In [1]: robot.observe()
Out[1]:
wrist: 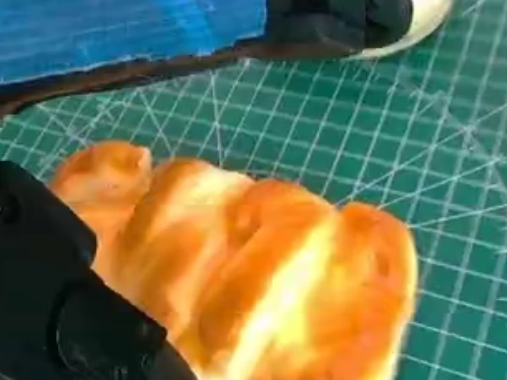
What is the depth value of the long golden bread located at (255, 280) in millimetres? 156 mm
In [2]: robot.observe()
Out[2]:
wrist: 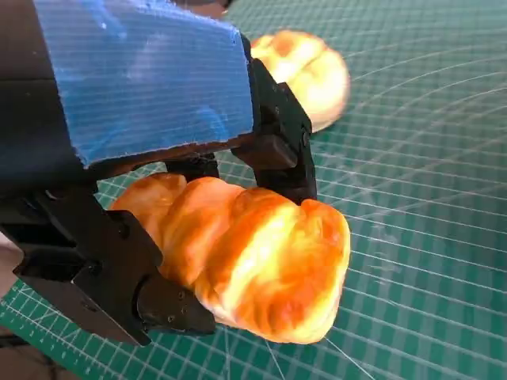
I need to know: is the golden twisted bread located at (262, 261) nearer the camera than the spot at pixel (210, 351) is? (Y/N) Y
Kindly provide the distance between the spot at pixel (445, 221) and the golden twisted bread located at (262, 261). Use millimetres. 105 mm
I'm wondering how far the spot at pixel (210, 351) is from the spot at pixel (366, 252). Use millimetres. 90 mm
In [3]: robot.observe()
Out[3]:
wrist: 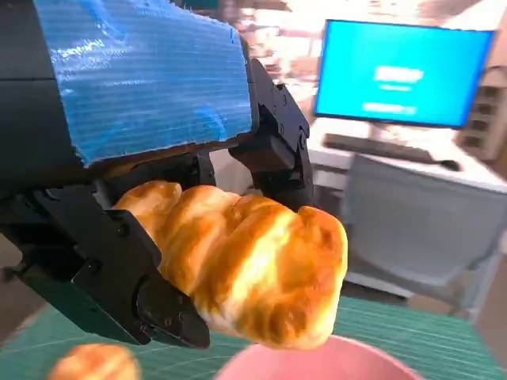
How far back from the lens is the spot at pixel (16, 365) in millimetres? 320 mm
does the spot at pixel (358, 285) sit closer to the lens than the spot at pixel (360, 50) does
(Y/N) N
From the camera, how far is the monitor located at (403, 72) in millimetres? 1063 mm
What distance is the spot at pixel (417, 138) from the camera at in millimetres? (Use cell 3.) 1396 mm
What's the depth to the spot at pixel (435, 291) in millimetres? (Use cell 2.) 138 mm
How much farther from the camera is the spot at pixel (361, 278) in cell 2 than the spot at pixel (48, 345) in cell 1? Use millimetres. 62 mm
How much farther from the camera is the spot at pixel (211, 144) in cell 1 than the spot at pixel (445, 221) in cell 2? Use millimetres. 80 mm
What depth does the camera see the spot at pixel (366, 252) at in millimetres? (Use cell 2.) 156 mm
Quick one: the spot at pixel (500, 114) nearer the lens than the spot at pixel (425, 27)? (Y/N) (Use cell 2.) Y
